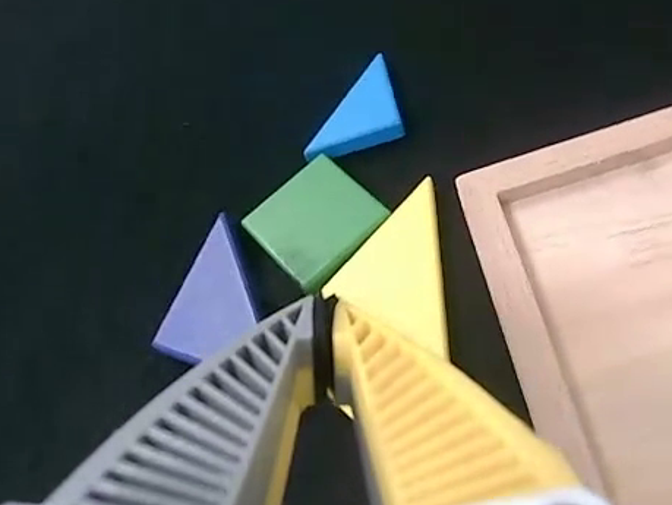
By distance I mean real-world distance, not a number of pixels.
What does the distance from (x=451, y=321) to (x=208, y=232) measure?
86mm

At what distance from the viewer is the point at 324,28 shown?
0.250 meters

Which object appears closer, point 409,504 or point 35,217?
point 409,504

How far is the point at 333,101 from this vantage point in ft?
0.762

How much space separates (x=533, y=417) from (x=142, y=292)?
12.6 centimetres

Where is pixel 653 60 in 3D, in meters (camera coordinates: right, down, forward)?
(0.099, -0.060, 0.203)

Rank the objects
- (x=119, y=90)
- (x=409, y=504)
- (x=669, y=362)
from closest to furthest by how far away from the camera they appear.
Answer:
(x=409, y=504) < (x=669, y=362) < (x=119, y=90)

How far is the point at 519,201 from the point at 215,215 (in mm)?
99

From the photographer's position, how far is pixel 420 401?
4.04 inches

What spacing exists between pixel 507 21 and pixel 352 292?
0.114 meters

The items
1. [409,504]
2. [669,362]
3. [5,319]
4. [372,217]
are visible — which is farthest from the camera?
[5,319]

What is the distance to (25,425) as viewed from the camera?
0.208 metres

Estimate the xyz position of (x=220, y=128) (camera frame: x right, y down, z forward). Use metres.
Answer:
(-0.042, -0.045, 0.241)

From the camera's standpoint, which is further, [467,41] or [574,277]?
[467,41]

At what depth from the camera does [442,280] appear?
192 millimetres

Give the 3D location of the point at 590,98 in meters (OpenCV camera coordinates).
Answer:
(0.080, -0.048, 0.204)

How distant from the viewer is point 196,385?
4.12 inches

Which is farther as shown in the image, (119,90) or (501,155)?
(119,90)

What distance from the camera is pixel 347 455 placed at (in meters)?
0.177

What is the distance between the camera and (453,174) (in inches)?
8.12

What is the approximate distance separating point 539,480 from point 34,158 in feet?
0.768

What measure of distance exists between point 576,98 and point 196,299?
132 millimetres

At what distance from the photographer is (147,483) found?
85 mm
